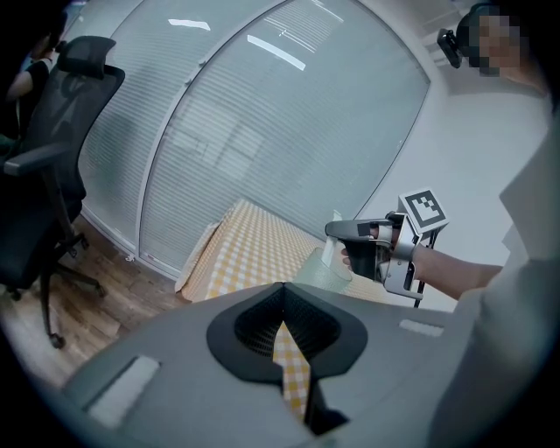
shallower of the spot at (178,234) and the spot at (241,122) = the spot at (241,122)
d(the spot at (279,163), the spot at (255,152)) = 112 mm
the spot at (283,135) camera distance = 505 mm
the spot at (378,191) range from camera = 668 mm
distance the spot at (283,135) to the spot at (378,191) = 618 mm
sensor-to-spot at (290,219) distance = 668 mm
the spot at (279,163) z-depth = 552 mm
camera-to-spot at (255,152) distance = 519 mm
